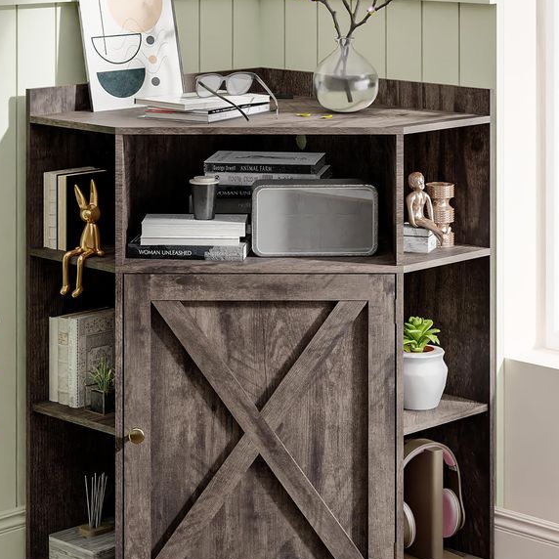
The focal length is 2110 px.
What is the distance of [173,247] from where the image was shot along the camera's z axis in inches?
188

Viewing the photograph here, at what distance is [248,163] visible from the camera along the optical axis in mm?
5002

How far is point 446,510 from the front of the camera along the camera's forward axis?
5.29m

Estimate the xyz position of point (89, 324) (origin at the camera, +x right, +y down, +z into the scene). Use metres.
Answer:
(-0.46, 0.11, 5.11)

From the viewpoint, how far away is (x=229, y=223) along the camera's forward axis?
4.81 meters

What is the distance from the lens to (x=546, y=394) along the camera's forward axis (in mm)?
5070

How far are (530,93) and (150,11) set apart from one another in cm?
98

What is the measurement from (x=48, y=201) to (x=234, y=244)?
540mm

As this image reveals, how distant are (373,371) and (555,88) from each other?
85 cm

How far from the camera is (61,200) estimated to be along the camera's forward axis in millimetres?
4993

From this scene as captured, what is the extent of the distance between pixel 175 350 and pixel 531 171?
102cm

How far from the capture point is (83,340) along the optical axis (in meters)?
5.09

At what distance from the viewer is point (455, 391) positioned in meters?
5.39

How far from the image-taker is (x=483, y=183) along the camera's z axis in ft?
16.7

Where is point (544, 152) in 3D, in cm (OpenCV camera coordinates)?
(65, -31, 516)

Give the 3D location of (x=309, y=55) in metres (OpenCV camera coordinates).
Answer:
(0.08, -0.60, 5.68)

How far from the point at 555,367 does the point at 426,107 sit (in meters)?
0.72

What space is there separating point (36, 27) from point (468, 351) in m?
1.34
